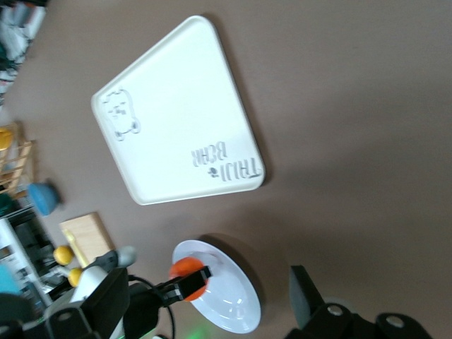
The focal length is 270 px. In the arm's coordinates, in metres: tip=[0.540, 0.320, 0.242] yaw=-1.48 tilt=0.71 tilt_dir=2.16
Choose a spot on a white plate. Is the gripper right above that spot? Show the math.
White plate: pixel (170, 114)
Where the gripper would land: (333, 151)
Offset right in the image ≈ -0.285 m
Offset up in the image ≈ 0.009 m
Image right, in the arm's axes = (cos(yaw), sin(yaw)) = (cos(-1.48), sin(-1.48)) = (0.091, -0.996)
Image up, in the arm's axes = (-sin(yaw), cos(yaw)) = (0.996, 0.091)
Move = offset right × image right + offset up × image up = -0.285 × (0.091, -0.996) + 0.009 × (0.996, 0.091) = (-0.017, 0.285) m
Target = tip + move = (0.540, 0.320) + (-0.017, 0.285) = (0.523, 0.605) m
Length of the move = √((-0.017)² + 0.285²) = 0.286 m
Lined up (within 0.02 m)? 0.286 ≥ 0.02, so no
